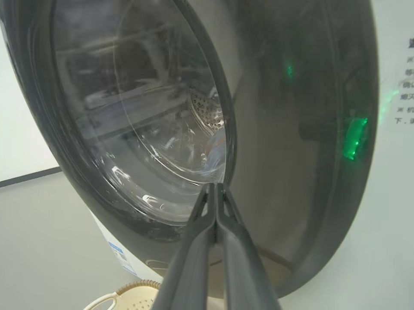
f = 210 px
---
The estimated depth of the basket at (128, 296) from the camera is 15.6 inches.
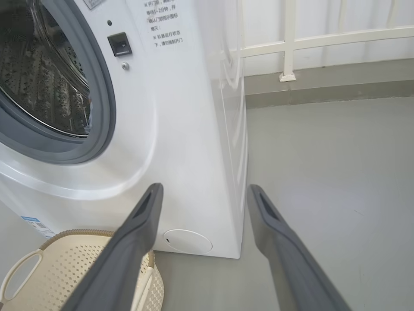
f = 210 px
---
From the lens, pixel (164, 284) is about 17.6 inches away.
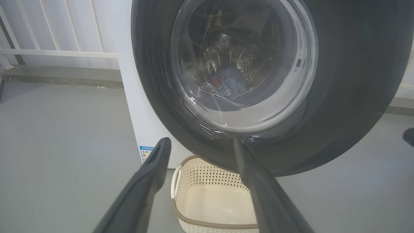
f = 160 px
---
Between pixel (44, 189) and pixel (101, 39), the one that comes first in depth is pixel (44, 189).
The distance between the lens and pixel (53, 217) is 17.8 inches.
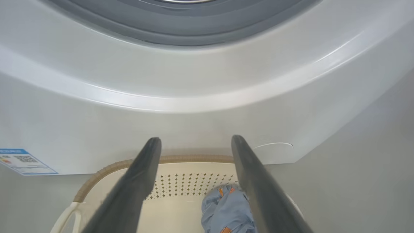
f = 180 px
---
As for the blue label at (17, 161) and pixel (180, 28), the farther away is the blue label at (17, 161).
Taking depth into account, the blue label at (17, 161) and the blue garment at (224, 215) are 13.6 inches apart.
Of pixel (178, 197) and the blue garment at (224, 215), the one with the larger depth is pixel (178, 197).
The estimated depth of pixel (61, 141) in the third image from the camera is 28.6 inches.
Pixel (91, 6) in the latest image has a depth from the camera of 5.3 inches.
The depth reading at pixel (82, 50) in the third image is 40.9 inches.
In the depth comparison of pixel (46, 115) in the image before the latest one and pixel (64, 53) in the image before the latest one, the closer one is pixel (46, 115) in the image before the latest one.
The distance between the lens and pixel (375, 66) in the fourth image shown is 8.2 inches.
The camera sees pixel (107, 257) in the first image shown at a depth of 25.5 inches.
